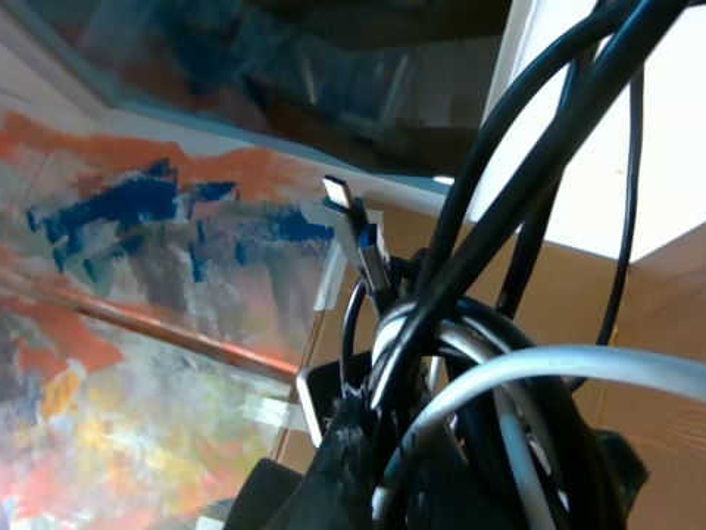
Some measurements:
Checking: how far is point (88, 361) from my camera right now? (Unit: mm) approximately 1077 mm
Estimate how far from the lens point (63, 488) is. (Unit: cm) approximately 101.2 cm
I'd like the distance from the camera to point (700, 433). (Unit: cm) approximately 57.9 cm
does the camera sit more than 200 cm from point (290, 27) no
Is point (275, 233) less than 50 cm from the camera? no
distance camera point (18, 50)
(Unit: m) approximately 1.085 m
